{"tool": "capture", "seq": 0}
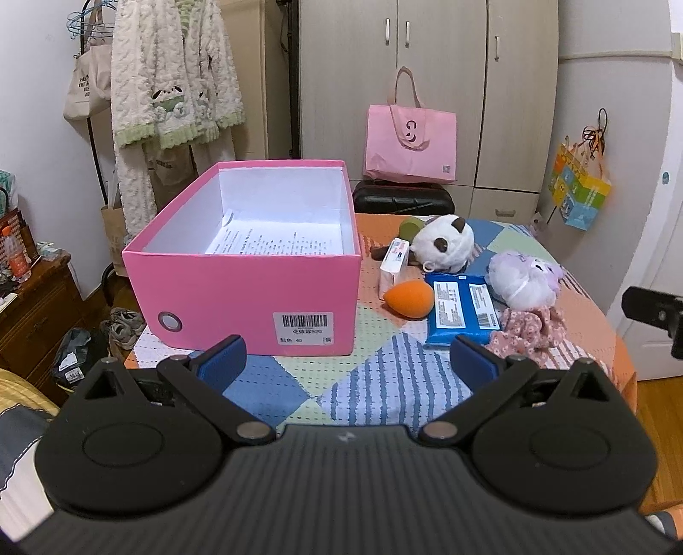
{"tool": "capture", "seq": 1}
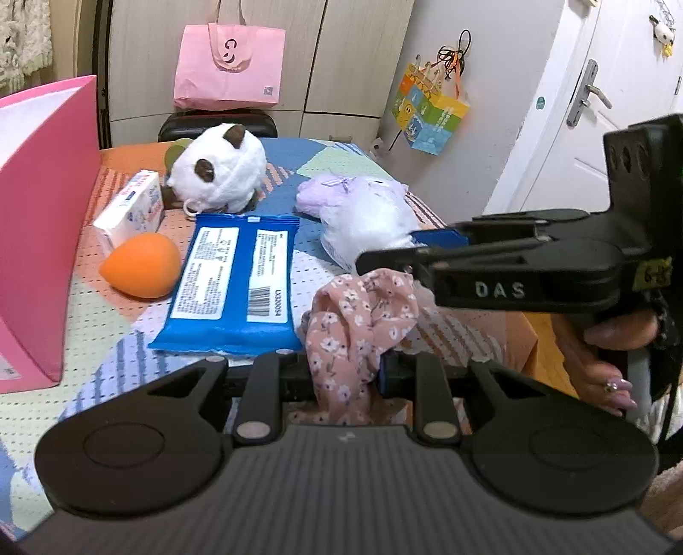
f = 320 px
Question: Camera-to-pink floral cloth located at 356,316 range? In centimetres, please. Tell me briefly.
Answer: About 11cm from the camera.

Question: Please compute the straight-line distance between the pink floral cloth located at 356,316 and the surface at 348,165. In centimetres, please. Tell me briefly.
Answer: Best guess: 32cm.

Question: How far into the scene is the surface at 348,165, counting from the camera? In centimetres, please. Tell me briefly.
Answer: 39cm or so.

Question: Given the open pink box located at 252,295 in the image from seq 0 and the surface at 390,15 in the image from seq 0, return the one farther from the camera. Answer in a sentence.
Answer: The surface at 390,15 in the image from seq 0 is further away.

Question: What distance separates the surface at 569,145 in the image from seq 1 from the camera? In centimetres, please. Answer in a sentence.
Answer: I'd estimate 72cm.

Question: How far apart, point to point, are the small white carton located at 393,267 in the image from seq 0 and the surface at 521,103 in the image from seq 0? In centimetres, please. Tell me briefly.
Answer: Roughly 114cm in a straight line.

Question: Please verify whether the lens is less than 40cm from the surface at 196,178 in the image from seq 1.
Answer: Yes.

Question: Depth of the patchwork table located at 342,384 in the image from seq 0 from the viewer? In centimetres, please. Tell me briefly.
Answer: 26cm or so.

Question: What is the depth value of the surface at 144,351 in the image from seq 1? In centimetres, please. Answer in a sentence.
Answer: I'd estimate 15cm.

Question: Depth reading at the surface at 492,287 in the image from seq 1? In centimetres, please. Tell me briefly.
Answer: About 12cm from the camera.

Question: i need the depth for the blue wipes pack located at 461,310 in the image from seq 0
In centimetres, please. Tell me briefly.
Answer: 33cm or so.

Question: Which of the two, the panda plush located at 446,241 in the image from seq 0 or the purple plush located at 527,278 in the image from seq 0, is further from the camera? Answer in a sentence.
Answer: I'd go with the panda plush.

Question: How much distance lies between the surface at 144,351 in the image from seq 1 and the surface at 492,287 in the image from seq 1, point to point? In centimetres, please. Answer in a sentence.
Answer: That's roughly 18cm.

